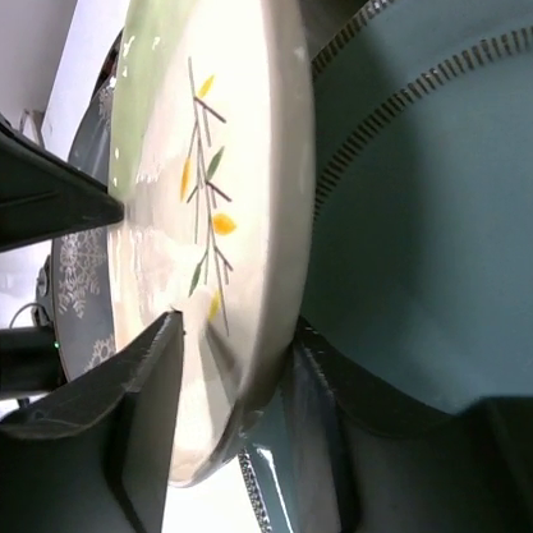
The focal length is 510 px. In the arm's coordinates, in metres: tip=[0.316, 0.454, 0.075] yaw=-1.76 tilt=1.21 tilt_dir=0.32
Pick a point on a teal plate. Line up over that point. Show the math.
Teal plate: pixel (477, 272)
Where the gripper would land: (329, 319)
Error right in the image: about 0.052 m
Error up in the image: about 0.013 m
Image right, in the arm's axes = (cos(yaw), sin(yaw)) = (cos(-1.76), sin(-1.76)) = (-0.188, -0.982)
Image up, in the arm's axes = (-sin(yaw), cos(yaw)) = (0.982, -0.188)
Move = error right * image right + error up * image up = 0.052 * (-0.188, -0.982) + 0.013 * (0.982, -0.188) = (0.003, -0.054) m
Target = tip + move = (0.316, 0.454) + (0.003, -0.054) = (0.319, 0.400) m
Length of the move = sqrt(0.003^2 + (-0.054)^2) = 0.054 m
Lined up before the move (within 0.02 m)? 0.054 >= 0.02, so no
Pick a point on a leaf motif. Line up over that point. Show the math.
Leaf motif: pixel (224, 225)
Where the gripper would land: (329, 319)
Error right in the image: about 0.007 m (measured parallel to the ground, though from here the point appears left of the landing spot)
Error up in the image: about 0.028 m
Image right, in the arm's axes = (cos(yaw), sin(yaw)) = (cos(-1.76), sin(-1.76)) = (-0.188, -0.982)
Image up, in the arm's axes = (-sin(yaw), cos(yaw)) = (0.982, -0.188)
Move = error right * image right + error up * image up = 0.007 * (-0.188, -0.982) + 0.028 * (0.982, -0.188) = (0.026, -0.012) m
Target = tip + move = (0.316, 0.454) + (0.026, -0.012) = (0.342, 0.442) m
Length of the move = sqrt(0.026^2 + (-0.012)^2) = 0.029 m
Lined up before the move (within 0.02 m)? 0.029 >= 0.02, so no
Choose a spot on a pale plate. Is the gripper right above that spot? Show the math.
Pale plate: pixel (212, 159)
Where the gripper would land: (329, 319)
Error right in the image: about -0.003 m
Error up in the image: about 0.049 m
Image right, in the arm's axes = (cos(yaw), sin(yaw)) = (cos(-1.76), sin(-1.76)) = (-0.188, -0.982)
Image up, in the arm's axes = (-sin(yaw), cos(yaw)) = (0.982, -0.188)
Move = error right * image right + error up * image up = -0.003 * (-0.188, -0.982) + 0.049 * (0.982, -0.188) = (0.049, -0.006) m
Target = tip + move = (0.316, 0.454) + (0.049, -0.006) = (0.365, 0.448) m
Length of the move = sqrt(0.049^2 + (-0.006)^2) = 0.049 m
Lined up (within 0.02 m)? 0.049 >= 0.02, so no
